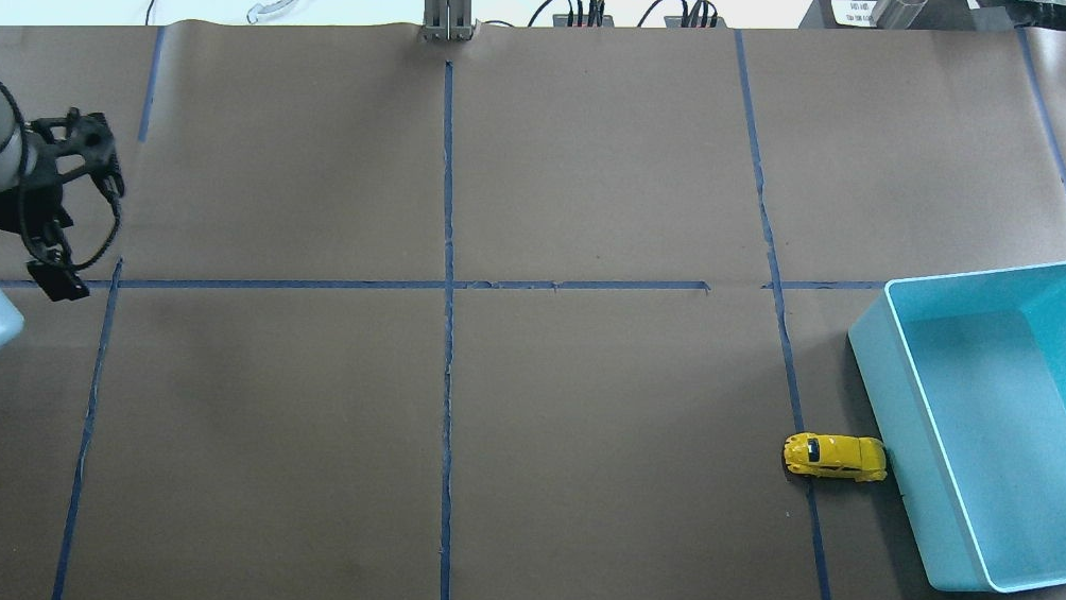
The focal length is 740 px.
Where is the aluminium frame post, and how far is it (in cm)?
(446, 15), 99.0 cm
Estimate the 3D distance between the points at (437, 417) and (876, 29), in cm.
84.0
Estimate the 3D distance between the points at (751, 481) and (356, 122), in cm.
66.3
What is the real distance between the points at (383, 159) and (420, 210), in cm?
9.3
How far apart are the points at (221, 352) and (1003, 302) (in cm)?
92.6
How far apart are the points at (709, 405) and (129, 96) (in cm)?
84.4
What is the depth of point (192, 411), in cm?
83.7
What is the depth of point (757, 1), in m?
1.207
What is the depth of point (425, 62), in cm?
102.1
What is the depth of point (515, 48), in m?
1.028
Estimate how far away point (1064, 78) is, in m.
1.024
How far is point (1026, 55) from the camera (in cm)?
102.6
